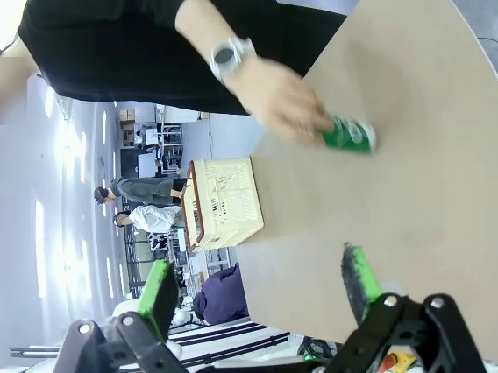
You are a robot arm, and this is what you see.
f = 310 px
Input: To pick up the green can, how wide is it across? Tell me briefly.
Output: Close to 5.1 cm.
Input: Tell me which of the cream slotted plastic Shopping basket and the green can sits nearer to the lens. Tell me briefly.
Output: The green can, I think.
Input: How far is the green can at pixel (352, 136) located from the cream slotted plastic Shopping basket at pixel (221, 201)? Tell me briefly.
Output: Straight line: 59.7 cm.
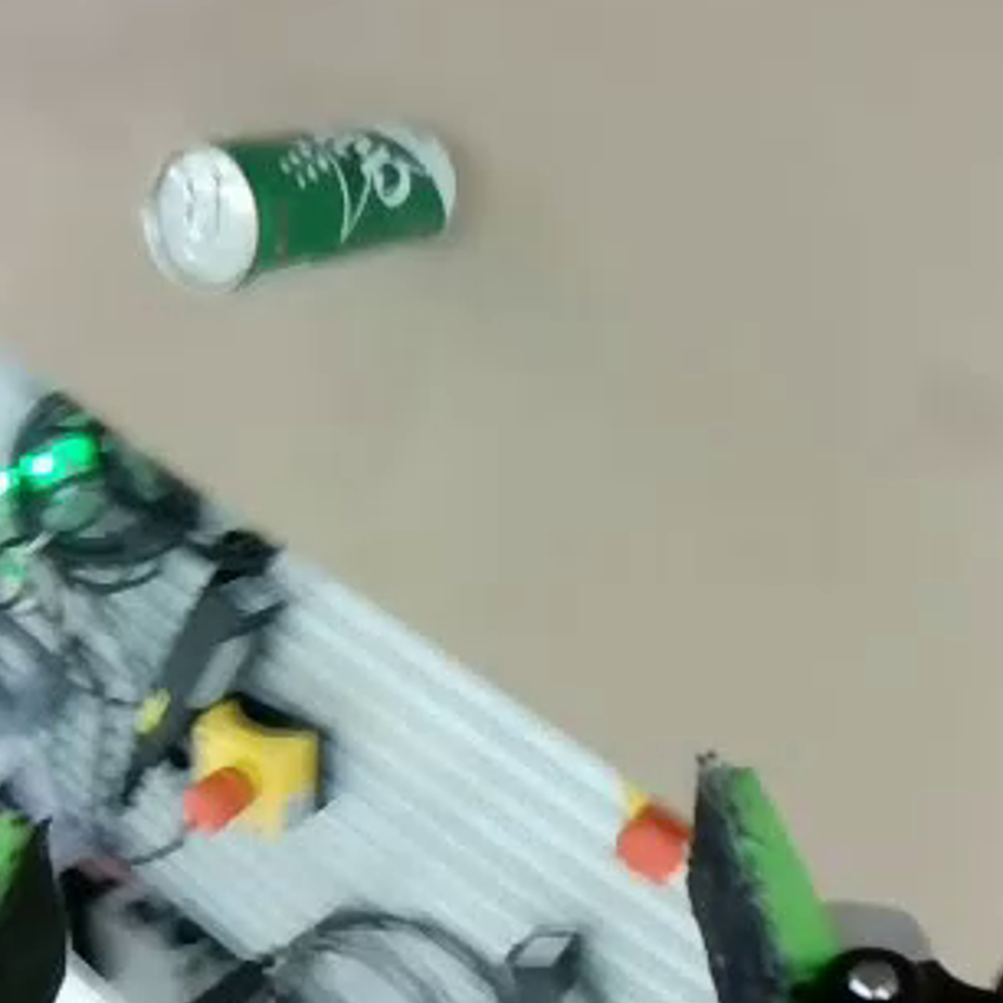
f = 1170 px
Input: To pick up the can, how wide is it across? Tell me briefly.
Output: Close to 4.7 cm.
